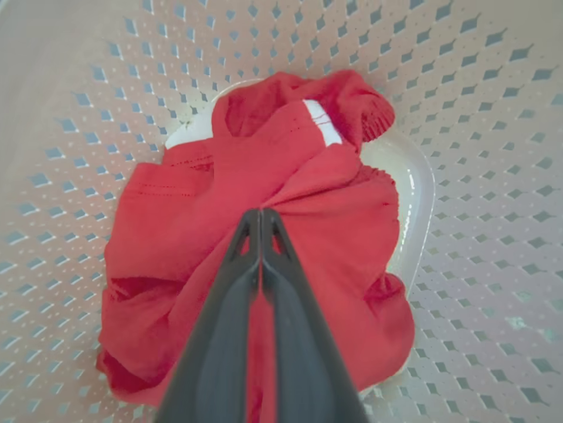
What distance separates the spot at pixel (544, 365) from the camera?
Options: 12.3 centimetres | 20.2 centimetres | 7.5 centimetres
12.3 centimetres
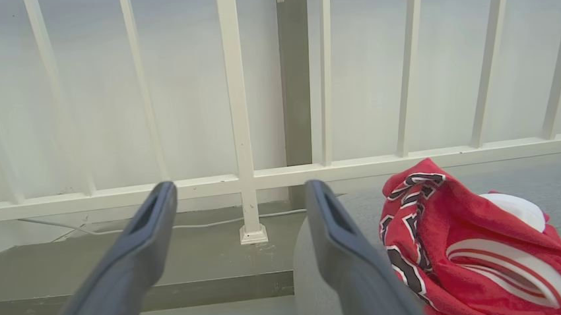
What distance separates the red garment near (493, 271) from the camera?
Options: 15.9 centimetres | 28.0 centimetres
28.0 centimetres
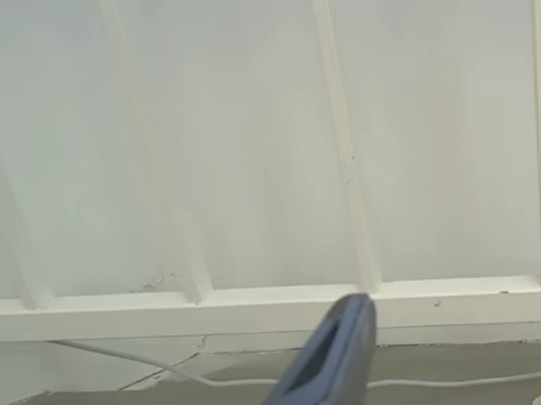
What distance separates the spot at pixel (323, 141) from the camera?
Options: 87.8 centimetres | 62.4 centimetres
87.8 centimetres
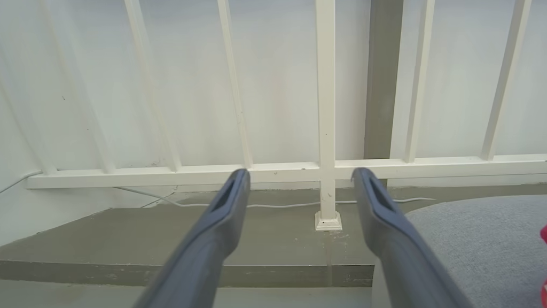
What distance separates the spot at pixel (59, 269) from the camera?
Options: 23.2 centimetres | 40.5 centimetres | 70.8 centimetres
70.8 centimetres
